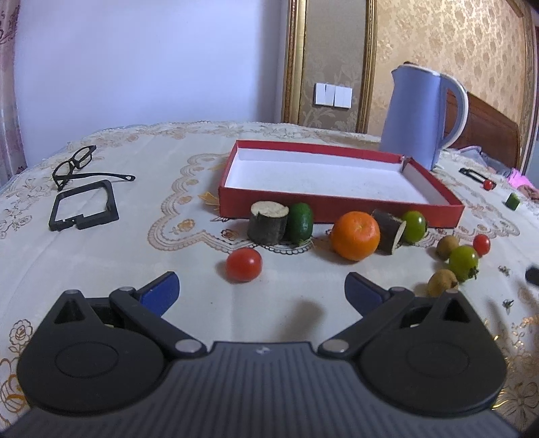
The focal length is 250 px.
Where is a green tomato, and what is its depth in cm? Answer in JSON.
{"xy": [414, 227], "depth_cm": 22.6}
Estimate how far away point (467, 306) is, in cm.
6.5
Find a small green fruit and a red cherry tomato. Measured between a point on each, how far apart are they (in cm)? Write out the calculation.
Small green fruit: pixel (300, 222), depth: about 22.4 cm
Red cherry tomato: pixel (243, 264), depth: about 17.7 cm
Offset across the image: about 5.6 cm
Depth offset = 22.4 - 17.7 = 4.7 cm
Straight-line distance = sqrt(offset across the image^2 + depth offset^2) = sqrt(5.6^2 + 4.7^2) = 7.3 cm
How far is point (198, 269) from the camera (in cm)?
19.1
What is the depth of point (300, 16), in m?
0.716
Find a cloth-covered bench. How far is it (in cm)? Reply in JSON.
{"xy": [100, 270], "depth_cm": 17.7}
